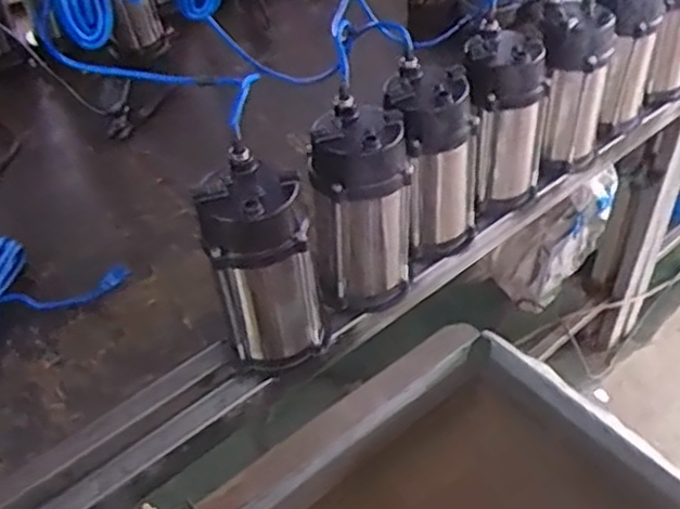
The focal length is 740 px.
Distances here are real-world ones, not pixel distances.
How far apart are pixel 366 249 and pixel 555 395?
296mm

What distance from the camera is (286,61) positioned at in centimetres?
159.7

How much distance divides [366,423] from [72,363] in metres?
0.377

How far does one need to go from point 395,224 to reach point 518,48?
31.0cm

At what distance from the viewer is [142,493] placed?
857 mm

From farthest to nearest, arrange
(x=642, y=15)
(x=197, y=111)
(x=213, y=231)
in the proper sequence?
(x=197, y=111) → (x=642, y=15) → (x=213, y=231)

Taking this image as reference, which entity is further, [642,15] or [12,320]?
[642,15]

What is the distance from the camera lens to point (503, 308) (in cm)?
206.4

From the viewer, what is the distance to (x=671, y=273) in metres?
2.028

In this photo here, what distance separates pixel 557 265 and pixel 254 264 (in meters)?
1.186

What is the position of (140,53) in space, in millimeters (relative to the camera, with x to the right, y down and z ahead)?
(-390, -394, 1473)

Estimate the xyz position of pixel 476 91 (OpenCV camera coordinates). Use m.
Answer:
(0.187, -0.223, 1.010)

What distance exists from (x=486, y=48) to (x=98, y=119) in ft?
2.339

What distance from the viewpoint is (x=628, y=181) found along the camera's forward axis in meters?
1.577

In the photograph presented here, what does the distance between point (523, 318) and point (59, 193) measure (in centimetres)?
130.4

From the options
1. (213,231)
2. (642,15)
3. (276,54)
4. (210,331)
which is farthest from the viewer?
(276,54)

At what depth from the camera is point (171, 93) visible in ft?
4.456

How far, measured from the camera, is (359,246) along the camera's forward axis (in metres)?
0.938

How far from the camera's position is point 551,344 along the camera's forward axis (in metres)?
1.763

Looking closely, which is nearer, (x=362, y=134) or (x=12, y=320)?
(x=362, y=134)

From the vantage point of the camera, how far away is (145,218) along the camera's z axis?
1.170 metres

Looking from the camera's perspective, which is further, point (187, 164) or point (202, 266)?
point (187, 164)

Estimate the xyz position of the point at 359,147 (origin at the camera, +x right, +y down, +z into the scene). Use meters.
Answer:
(0.023, -0.123, 0.855)
